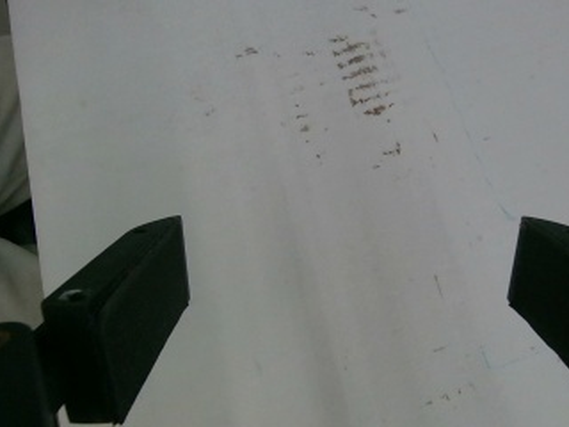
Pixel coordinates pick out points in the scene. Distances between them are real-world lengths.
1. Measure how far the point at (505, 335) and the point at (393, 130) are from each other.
6.1 in
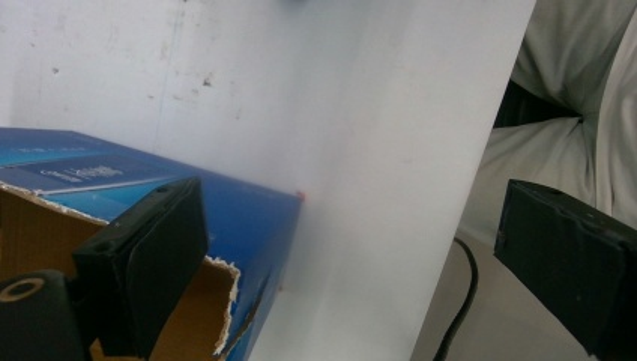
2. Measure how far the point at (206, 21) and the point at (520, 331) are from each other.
43.5 in
